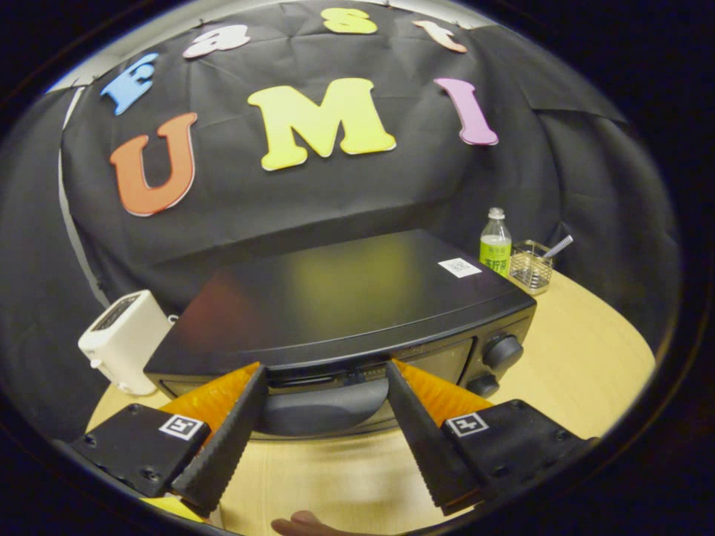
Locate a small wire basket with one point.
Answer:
(530, 269)

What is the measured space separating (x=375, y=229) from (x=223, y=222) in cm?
36.6

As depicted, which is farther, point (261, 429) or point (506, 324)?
point (506, 324)

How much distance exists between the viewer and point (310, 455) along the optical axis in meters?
0.193

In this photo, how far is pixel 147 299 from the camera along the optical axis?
332 millimetres

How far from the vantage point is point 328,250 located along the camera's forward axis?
0.310 m

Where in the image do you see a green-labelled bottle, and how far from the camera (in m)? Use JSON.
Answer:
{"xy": [494, 249], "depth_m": 0.372}

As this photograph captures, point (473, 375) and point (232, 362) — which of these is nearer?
point (232, 362)

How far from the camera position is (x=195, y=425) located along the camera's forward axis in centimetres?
5.3

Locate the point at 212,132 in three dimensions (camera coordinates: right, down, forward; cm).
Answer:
(-34.4, -39.9, 43.9)

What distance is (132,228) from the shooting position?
44.3 centimetres

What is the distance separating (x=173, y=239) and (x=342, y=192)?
44.9 cm

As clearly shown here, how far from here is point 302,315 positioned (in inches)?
7.06

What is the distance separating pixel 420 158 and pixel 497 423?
2.104 ft

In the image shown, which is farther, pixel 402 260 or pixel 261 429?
pixel 402 260

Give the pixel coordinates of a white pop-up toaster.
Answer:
(122, 343)

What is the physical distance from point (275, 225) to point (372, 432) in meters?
0.505

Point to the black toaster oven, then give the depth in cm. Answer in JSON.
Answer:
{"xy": [357, 298], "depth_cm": 19.4}

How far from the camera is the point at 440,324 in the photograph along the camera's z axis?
0.149 meters

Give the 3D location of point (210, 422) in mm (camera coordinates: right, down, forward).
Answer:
(-56, 70, 64)

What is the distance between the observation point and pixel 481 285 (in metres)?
0.185

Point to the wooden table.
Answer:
(581, 365)
